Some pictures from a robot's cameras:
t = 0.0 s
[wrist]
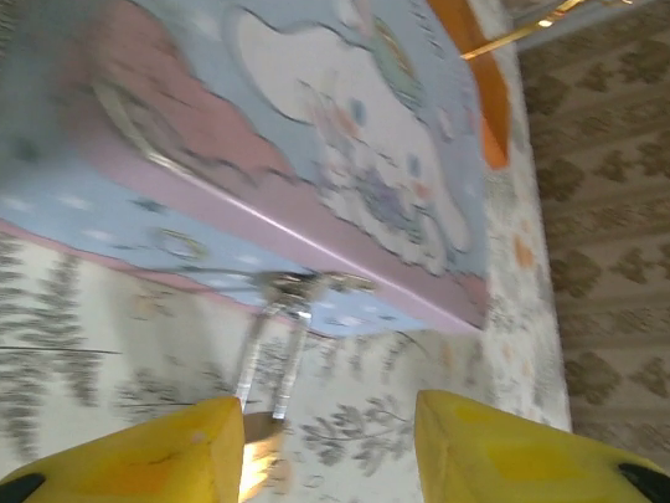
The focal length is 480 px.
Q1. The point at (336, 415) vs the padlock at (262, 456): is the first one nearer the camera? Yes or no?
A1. no

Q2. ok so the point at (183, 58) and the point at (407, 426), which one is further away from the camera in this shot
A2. point at (407, 426)

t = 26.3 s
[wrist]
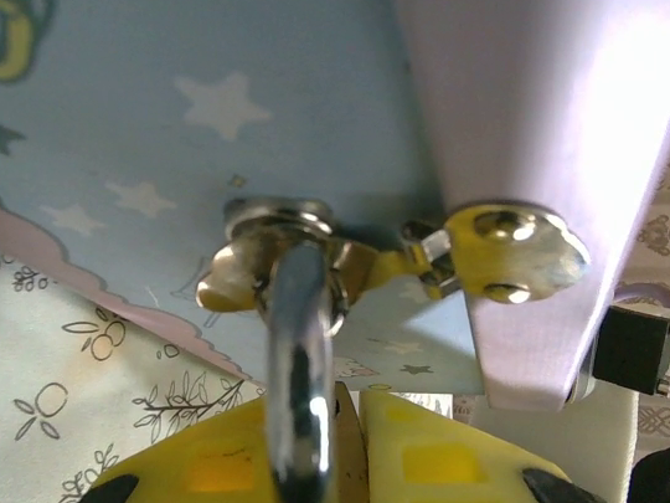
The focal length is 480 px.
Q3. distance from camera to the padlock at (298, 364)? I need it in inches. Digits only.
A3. 1.9

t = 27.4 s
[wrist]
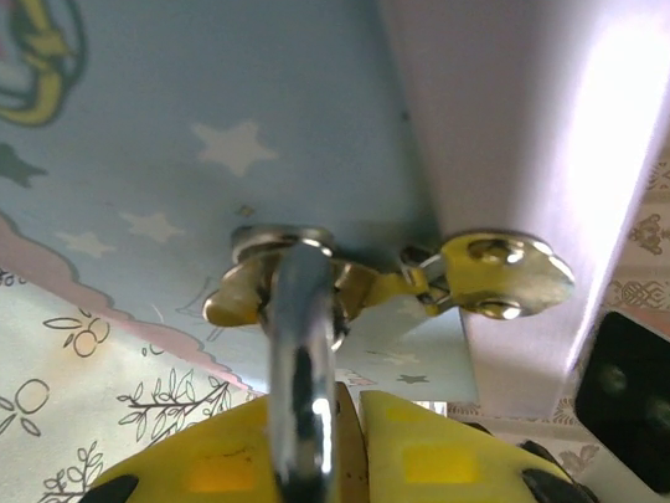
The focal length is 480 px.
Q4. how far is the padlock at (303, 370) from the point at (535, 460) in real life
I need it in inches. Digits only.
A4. 1.6

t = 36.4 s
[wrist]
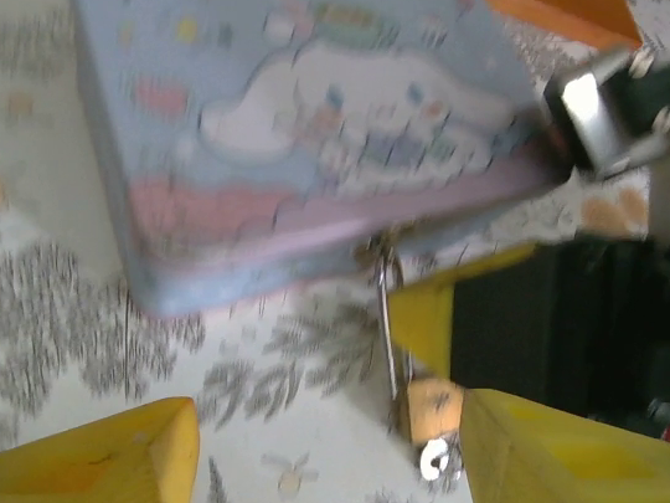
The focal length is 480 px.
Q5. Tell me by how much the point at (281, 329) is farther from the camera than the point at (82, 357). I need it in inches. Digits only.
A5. 1.3

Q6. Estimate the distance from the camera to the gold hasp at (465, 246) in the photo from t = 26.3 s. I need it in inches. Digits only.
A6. 1.9

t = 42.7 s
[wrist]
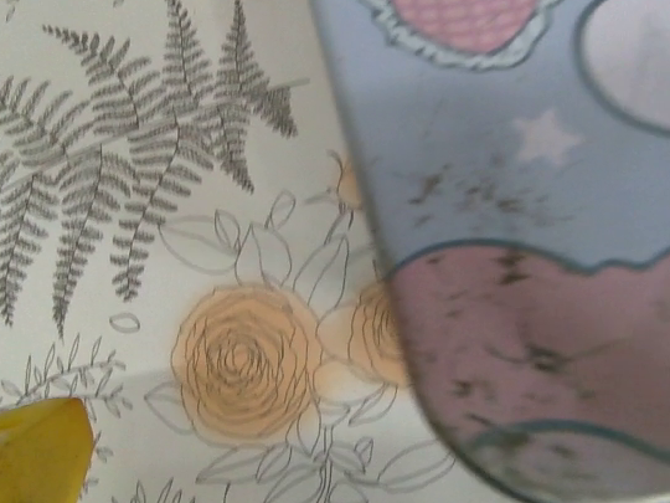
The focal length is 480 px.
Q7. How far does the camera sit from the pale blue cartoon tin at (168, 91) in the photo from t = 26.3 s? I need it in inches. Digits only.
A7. 1.6

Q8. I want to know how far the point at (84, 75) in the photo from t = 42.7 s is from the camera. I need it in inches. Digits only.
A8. 5.9

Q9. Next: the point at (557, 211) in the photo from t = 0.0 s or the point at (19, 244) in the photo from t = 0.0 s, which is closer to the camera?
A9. point at (19, 244) in the photo from t = 0.0 s

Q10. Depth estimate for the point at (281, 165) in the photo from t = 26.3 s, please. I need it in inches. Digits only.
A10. 1.9

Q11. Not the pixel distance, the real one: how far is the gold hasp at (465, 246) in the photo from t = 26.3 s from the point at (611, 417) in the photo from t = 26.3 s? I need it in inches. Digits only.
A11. 5.5

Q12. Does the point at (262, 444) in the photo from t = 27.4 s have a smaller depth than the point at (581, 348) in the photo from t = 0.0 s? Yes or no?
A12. yes

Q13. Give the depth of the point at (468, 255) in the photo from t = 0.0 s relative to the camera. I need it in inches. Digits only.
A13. 7.5

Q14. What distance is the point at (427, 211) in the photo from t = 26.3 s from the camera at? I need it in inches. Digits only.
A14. 2.0

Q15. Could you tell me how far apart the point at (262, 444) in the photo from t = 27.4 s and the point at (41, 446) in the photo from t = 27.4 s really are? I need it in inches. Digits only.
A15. 1.6

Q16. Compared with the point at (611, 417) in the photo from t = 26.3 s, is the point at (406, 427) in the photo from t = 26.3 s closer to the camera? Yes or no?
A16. yes

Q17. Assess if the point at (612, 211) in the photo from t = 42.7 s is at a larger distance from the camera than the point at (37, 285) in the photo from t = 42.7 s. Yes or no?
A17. no

